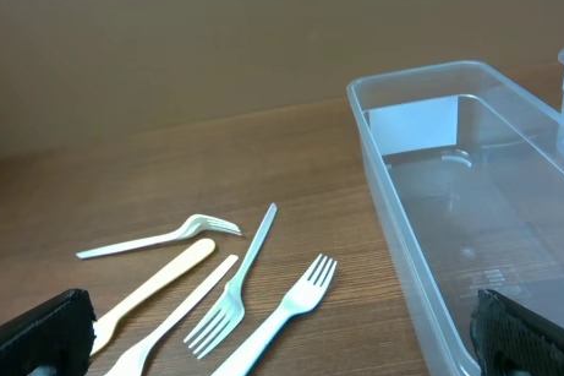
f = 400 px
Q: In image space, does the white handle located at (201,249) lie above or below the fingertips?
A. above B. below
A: A
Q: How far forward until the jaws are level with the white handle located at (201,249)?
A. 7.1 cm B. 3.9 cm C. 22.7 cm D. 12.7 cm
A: C
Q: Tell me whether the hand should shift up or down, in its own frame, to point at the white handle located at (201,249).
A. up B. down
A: B
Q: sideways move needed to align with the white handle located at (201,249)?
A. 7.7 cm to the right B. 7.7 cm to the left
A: B
